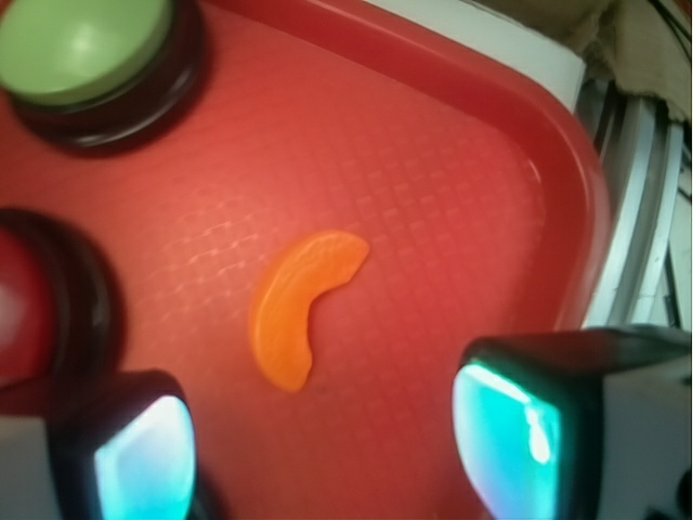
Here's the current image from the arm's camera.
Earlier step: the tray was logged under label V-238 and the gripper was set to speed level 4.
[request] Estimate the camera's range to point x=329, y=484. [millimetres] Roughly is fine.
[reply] 131 millimetres
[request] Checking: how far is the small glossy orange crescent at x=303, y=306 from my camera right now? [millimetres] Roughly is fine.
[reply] 127 millimetres
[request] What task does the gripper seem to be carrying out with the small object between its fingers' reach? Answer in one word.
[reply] Grasping
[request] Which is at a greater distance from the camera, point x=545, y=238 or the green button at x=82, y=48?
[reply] Point x=545, y=238
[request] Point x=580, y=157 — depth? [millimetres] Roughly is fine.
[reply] 137 millimetres
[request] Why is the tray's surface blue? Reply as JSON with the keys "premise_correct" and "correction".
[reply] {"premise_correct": false, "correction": "The tray's surface is red, not blue."}
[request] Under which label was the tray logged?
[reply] The tray was logged under label V-238.
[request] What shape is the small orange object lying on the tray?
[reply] A curved crescent
